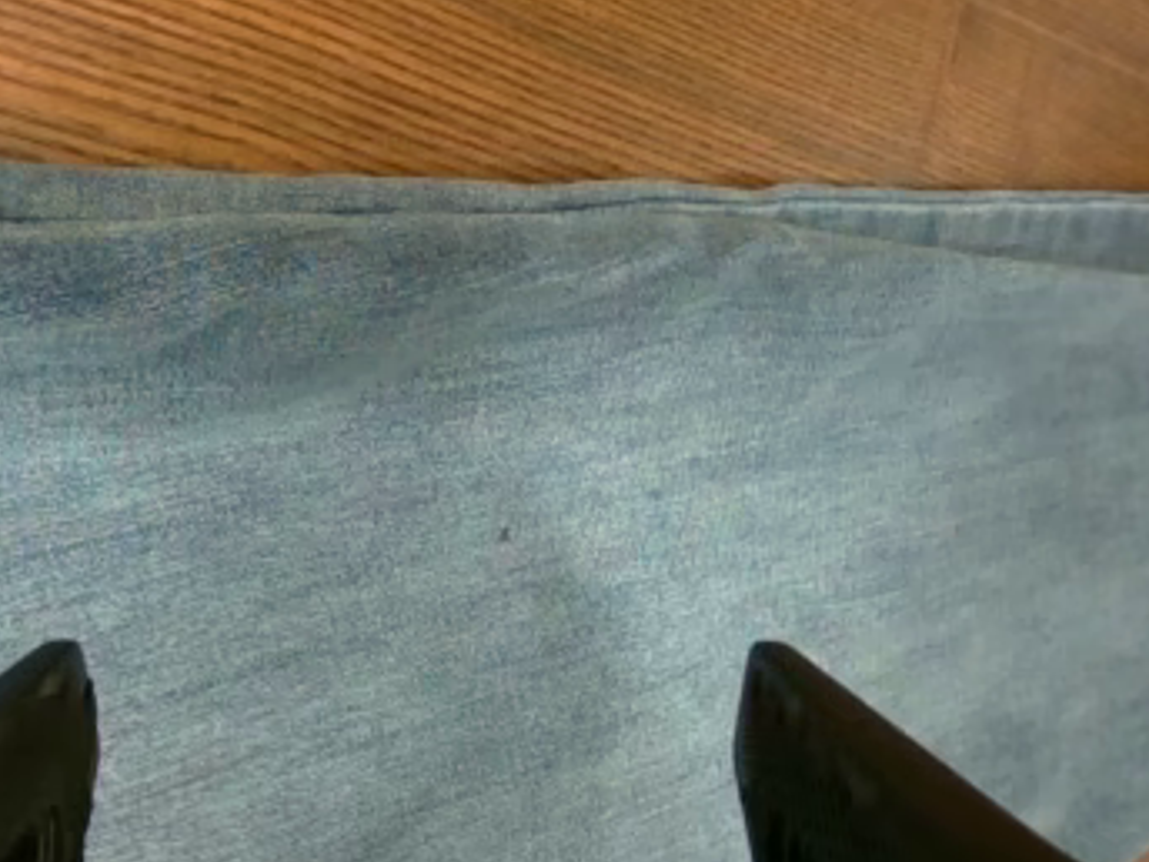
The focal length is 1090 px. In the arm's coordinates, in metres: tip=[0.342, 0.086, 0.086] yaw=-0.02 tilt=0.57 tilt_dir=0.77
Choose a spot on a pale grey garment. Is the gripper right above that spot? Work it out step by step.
Pale grey garment: at (412, 449)
Where the gripper would land: (178, 471)
Offset right in the image ≈ 0.045 m
Offset up in the image ≈ 0.001 m
Image right, in the arm's axes = (cos(yaw), sin(yaw)) = (cos(-0.02), sin(-0.02)) = (1.000, -0.020)
Image up, in the arm's axes = (-sin(yaw), cos(yaw)) = (0.020, 1.000)
Move = offset right * image right + offset up * image up = 0.045 * (1.000, -0.020) + 0.001 * (0.020, 1.000) = (0.045, 0.000) m
Goal = tip + move = (0.342, 0.086) + (0.045, 0.000) = (0.387, 0.086) m
Length of the move = sqrt(0.045^2 + 0.000^2) = 0.045 m
Lined up (within 0.02 m)? 0.045 >= 0.02, so no
